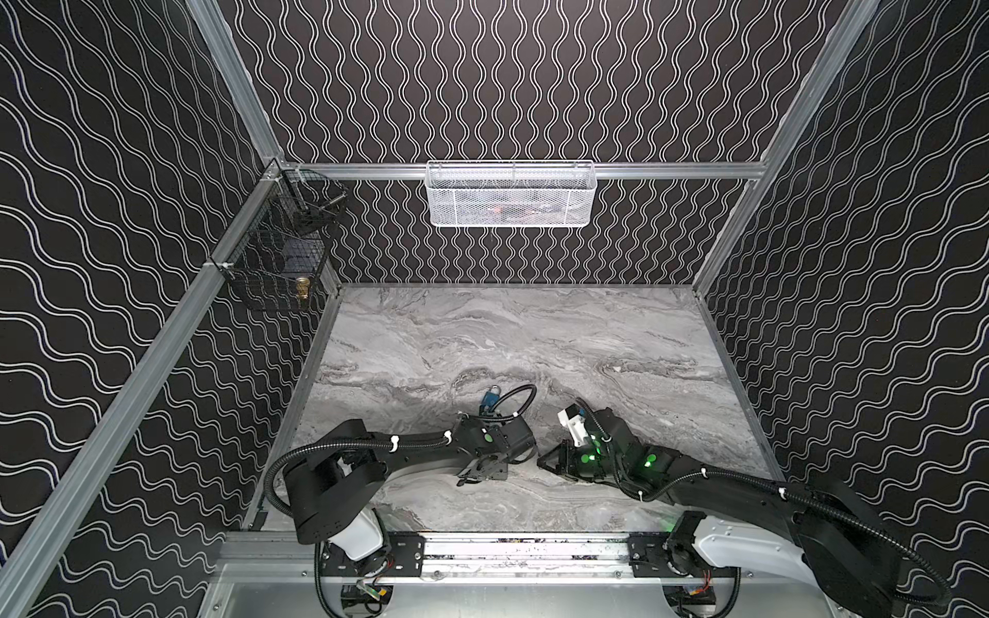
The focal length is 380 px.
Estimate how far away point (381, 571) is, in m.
0.737
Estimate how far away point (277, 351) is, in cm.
96.1
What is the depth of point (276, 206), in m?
0.973
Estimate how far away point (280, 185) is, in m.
0.904
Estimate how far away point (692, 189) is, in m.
1.007
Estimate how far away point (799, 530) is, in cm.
44.6
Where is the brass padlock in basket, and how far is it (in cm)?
(303, 282), 82.8 cm
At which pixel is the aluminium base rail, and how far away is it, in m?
(414, 558), 0.752 m
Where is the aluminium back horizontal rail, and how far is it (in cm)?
(751, 169), 93.6 cm
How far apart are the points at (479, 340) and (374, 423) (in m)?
0.354
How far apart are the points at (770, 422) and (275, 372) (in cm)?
122.4
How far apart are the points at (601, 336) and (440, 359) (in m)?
0.465
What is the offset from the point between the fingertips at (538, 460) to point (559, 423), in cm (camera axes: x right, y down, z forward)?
4.3, -8.0, -1.3
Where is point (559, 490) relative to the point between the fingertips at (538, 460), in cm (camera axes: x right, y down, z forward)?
5.0, 7.7, 3.2
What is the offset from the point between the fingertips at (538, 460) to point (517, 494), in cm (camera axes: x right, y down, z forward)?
-4.1, 8.4, 2.8
